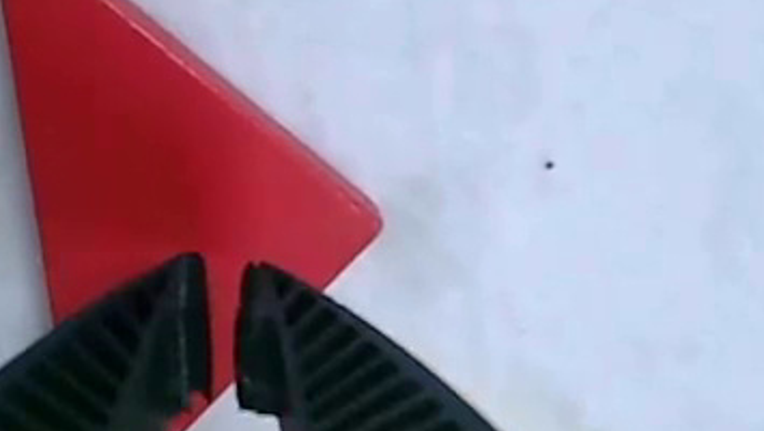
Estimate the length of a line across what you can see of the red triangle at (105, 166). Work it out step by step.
Physical size ≈ 3.5 cm
Edge pixels: (41, 245), (195, 56)
Size in pixels = √((195 - 41)² + (245 - 56)²) = 244 px
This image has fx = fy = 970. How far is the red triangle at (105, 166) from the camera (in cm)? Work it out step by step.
Depth = focal length · physical size / size in pixels = 970 · 3.5 / 244 = 13.9 cm
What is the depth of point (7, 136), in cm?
14.2
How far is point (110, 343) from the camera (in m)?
0.112
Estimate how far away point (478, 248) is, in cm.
14.7
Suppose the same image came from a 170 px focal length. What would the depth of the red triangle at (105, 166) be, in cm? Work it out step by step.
Depth = focal length · physical size / size in pixels = 170 · 3.5 / 244 = 2.4 cm
